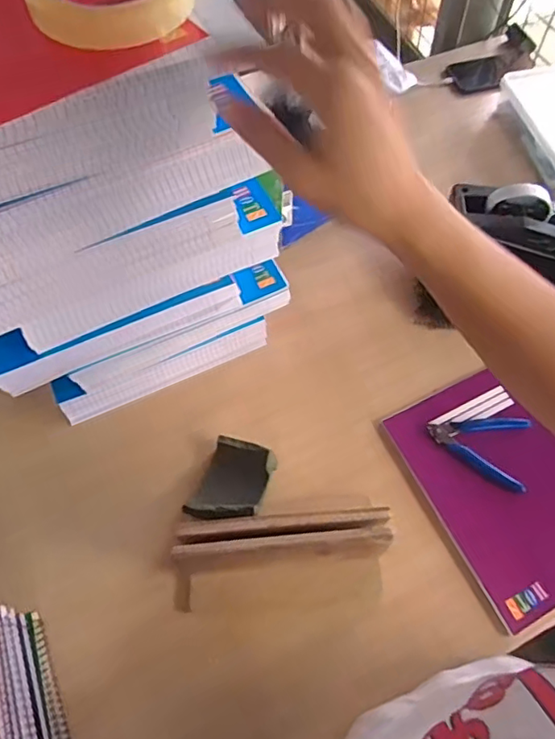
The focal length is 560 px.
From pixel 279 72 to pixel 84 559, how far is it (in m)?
0.59

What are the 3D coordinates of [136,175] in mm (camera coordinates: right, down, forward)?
(-104, -143, 406)

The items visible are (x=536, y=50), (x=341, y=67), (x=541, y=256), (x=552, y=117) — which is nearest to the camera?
(x=341, y=67)

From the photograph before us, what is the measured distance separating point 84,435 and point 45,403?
2.52 inches

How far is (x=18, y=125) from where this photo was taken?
327mm

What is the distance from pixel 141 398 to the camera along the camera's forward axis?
68.5 cm

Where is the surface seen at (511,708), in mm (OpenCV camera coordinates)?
(106, 152, 261)

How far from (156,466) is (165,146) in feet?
1.33

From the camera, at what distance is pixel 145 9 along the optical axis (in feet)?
1.11

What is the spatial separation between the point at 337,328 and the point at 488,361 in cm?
36.3

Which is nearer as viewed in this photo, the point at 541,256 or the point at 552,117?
the point at 541,256

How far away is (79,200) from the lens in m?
0.40

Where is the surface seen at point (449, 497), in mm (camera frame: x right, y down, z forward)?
(195, 143, 635)

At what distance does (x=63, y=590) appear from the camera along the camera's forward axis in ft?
2.16

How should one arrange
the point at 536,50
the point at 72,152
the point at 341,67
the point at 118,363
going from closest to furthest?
the point at 341,67 < the point at 72,152 < the point at 118,363 < the point at 536,50

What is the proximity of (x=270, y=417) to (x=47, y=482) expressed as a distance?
0.27m

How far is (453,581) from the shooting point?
2.005 feet

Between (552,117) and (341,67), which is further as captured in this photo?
(552,117)

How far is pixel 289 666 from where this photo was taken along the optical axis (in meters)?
0.62

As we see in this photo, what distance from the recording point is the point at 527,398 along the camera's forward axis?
357 mm

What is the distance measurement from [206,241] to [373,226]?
23.3 cm

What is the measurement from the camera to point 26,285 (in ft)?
1.46

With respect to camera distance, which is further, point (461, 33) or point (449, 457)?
point (461, 33)
